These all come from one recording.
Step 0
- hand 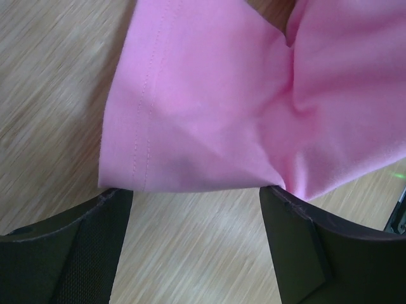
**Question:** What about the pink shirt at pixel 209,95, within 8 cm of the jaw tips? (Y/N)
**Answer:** Y

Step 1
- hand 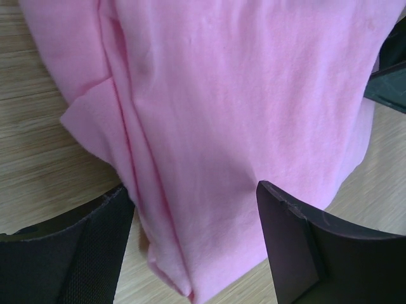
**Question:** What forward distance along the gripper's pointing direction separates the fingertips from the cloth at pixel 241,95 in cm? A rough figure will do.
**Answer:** 4 cm

